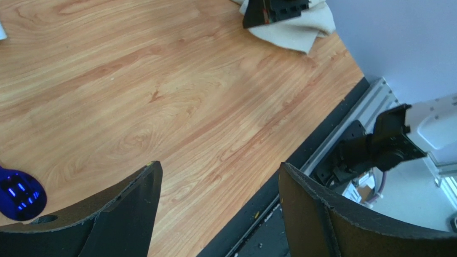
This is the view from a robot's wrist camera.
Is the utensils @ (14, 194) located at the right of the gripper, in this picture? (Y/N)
N

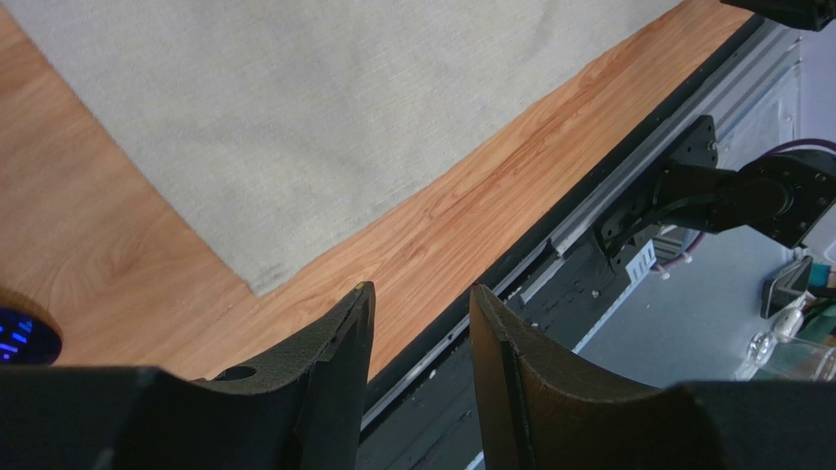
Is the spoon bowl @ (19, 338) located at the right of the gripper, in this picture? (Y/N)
N

